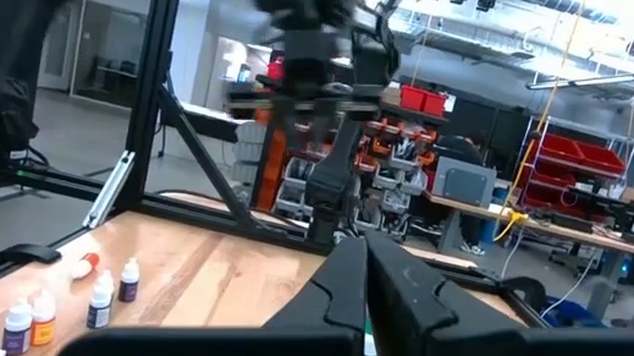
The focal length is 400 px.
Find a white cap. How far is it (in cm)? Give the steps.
Location: (21, 312)
Edge pixels: (18, 300), (18, 330)
Apparent span = 330 - 300 = 30 px
Physical span ≈ 2.5 cm
Distance from the camera = focal length * physical span / apparent span = 400 * 2.5 / 30 = 33.3 cm
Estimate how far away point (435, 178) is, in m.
2.32
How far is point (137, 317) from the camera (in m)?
0.42
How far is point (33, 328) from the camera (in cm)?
34.4
